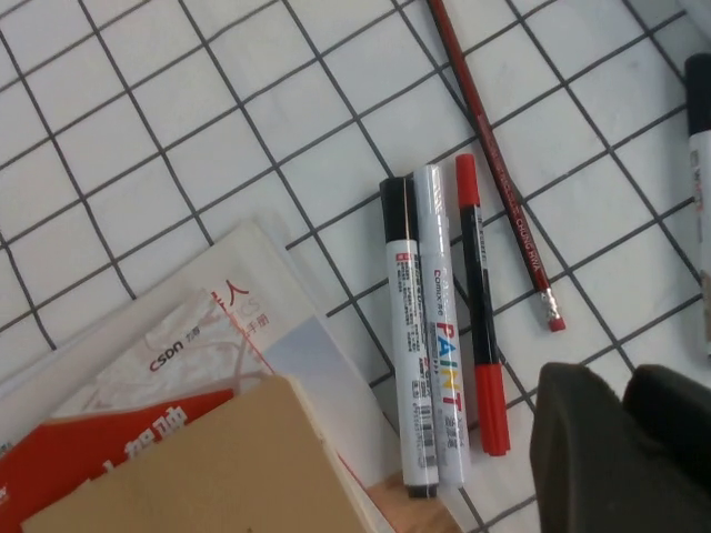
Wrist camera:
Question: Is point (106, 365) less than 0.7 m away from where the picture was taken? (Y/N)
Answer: Y

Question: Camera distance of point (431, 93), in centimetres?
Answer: 33.9 cm

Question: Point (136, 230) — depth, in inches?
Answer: 13.7 in

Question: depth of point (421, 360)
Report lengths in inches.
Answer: 12.0 in

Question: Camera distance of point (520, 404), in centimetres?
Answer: 31.3 cm

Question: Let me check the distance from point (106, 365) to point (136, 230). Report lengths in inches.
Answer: 2.8 in

